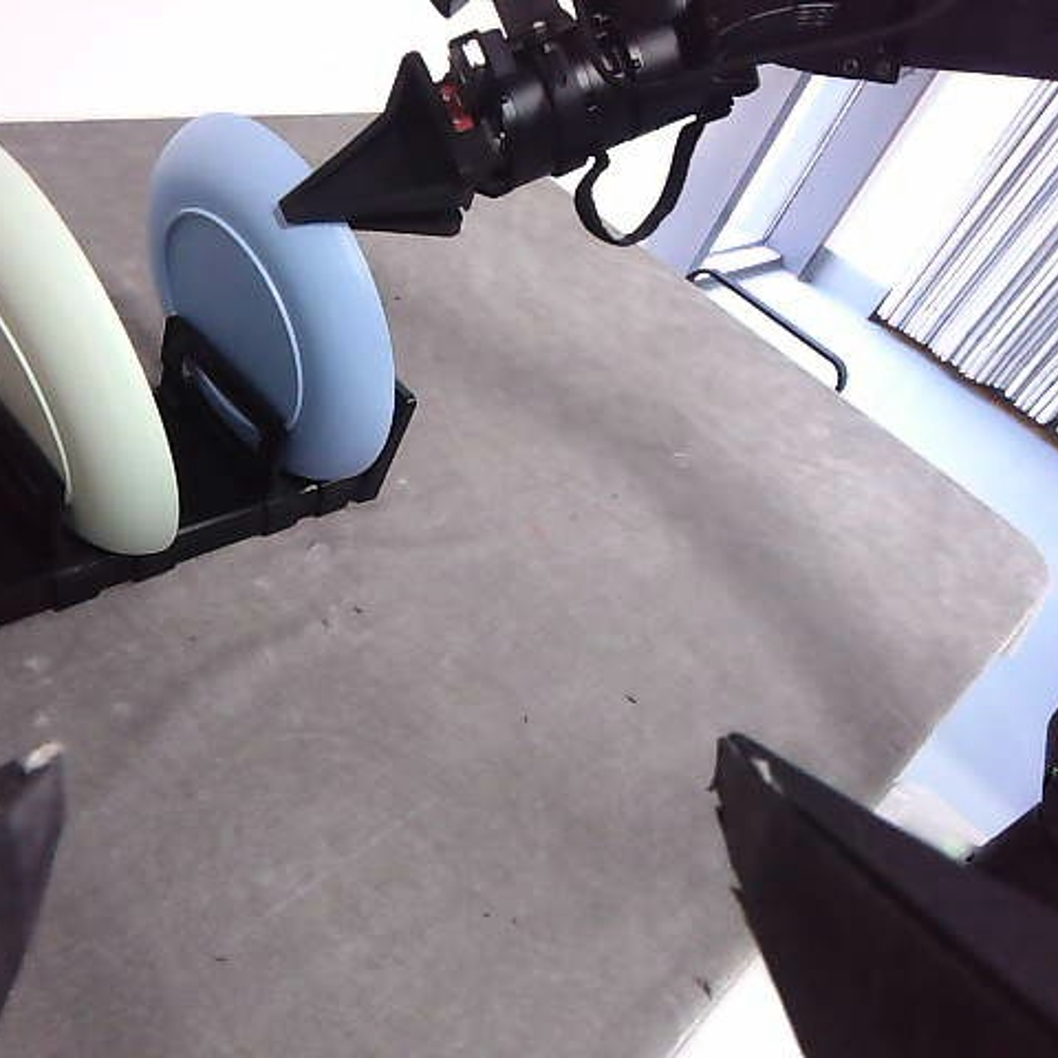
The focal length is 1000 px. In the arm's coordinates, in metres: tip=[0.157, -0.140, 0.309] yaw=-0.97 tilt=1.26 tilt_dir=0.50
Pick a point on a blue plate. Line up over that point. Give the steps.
Blue plate: at (278, 292)
Where the gripper would land: below the image
Offset right in the image ≈ -0.021 m
Offset up in the image ≈ 0.350 m
Image right, in the arm's axes = (cos(yaw), sin(yaw)) = (cos(-0.97), sin(-0.97)) = (0.565, -0.825)
Image up, in the arm's axes = (-sin(yaw), cos(yaw)) = (0.825, 0.565)
Move = offset right × image right + offset up × image up = -0.021 × (0.565, -0.825) + 0.350 × (0.825, 0.565) = (0.277, 0.215) m
New position = tip + move = (0.157, -0.140) + (0.277, 0.215) = (0.434, 0.075) m
Length of the move = √(0.277² + 0.215²) = 0.351 m
Already lined up (within 0.02 m)? 0.351 ≥ 0.02, so no
